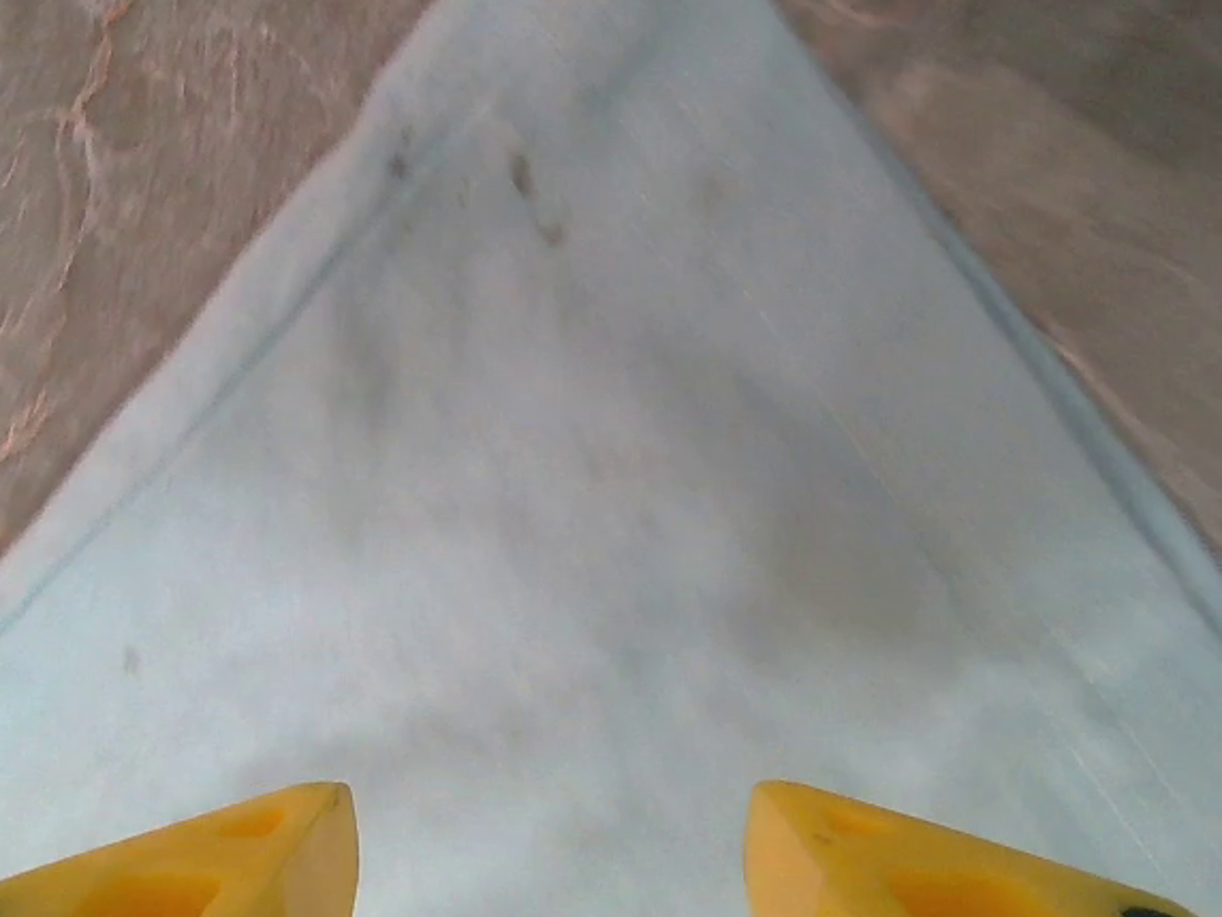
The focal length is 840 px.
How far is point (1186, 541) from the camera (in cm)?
9.4
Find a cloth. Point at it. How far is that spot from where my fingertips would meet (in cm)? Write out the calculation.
Where the fingertips would meet: pixel (550, 820), depth ≈ 9.3 cm
Cloth: pixel (607, 471), depth ≈ 11.2 cm
Forward = object depth - fingertip depth = 11.2 - 9.3 = 1.9 cm
Right of the fingertips ≈ 0.8 cm
Down from the fingertips ≈ -4.0 cm
Straight-line distance = √(forward² + right² + down²) = √(1.9² + 0.8² + (-4.0)²) = 4.5 cm
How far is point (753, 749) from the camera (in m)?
0.115
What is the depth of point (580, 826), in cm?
12.6
